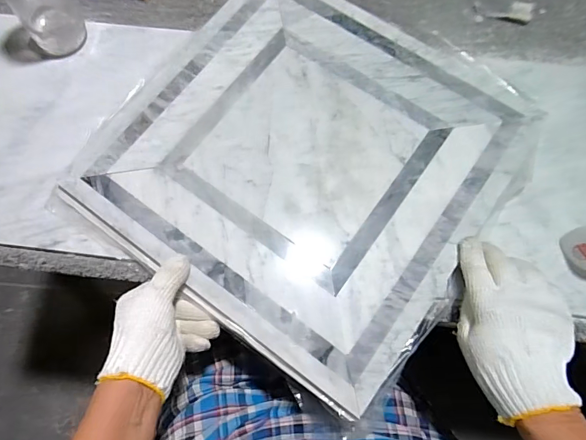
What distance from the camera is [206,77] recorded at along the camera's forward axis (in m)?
0.481

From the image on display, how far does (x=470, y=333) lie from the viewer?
1.235 ft

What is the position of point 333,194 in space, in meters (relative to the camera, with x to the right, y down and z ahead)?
(0.042, -0.027, 0.440)

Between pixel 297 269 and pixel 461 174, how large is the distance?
0.696 feet

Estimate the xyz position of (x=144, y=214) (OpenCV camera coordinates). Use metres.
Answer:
(-0.161, -0.005, 0.417)

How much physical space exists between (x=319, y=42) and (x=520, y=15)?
280 mm

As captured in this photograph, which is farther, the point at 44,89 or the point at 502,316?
the point at 44,89

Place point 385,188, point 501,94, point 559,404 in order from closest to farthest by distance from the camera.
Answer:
point 559,404 < point 385,188 < point 501,94

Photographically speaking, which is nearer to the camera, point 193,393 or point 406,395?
point 193,393

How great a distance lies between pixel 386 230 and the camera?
0.432 metres

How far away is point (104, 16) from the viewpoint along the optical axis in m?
0.533

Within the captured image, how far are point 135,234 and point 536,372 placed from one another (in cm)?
39.2

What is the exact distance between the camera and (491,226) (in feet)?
1.477

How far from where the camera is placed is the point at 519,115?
19.57 inches

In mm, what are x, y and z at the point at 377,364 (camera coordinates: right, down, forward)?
(80, 140, 386)

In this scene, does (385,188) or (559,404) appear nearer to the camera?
(559,404)

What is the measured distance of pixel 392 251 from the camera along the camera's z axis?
1.392ft

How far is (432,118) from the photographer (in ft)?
1.577

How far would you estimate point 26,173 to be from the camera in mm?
438

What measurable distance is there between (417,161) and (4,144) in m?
0.482

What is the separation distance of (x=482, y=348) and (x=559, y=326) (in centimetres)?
6.6

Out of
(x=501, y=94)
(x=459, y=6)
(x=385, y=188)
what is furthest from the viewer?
(x=459, y=6)

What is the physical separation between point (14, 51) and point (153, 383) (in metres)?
0.469
